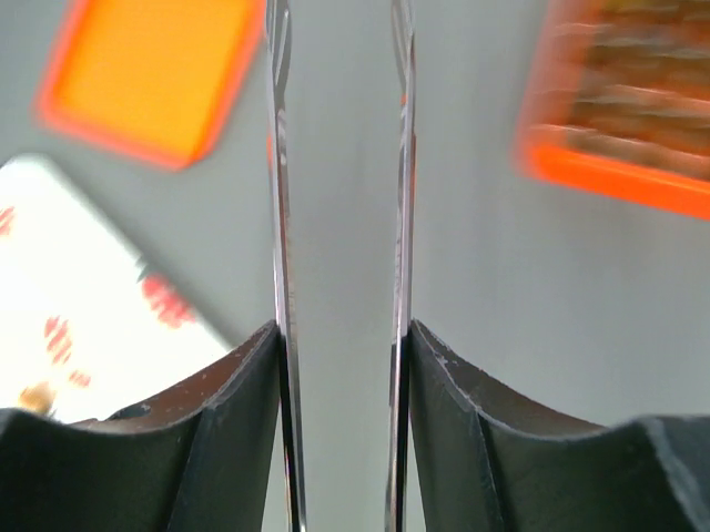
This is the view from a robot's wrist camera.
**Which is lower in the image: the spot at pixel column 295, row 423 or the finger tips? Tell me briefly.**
In the image, the spot at pixel column 295, row 423 appears lower than the finger tips.

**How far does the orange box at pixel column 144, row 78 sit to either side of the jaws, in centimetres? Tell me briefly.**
Best guess: 19.7 centimeters to the left.

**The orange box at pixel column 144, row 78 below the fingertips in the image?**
No.

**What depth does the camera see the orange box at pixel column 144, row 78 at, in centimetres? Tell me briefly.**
The depth is 41.2 centimeters.

